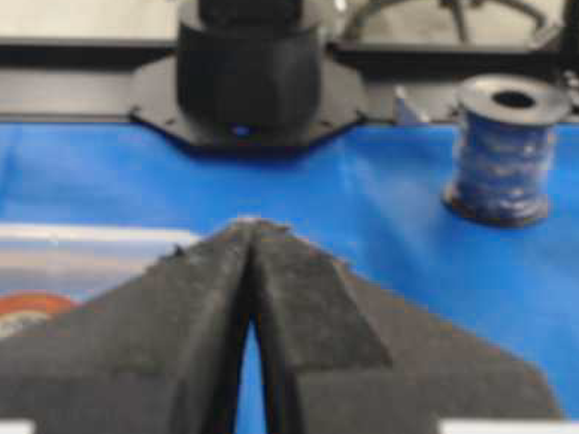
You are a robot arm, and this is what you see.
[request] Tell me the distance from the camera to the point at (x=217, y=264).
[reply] 5.3 inches
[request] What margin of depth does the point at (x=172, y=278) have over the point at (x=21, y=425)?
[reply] 1.6 inches
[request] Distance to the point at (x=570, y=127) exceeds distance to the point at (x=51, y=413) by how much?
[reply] 27.8 inches
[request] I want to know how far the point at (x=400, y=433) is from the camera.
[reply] 3.3 inches
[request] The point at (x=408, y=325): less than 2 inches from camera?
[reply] no
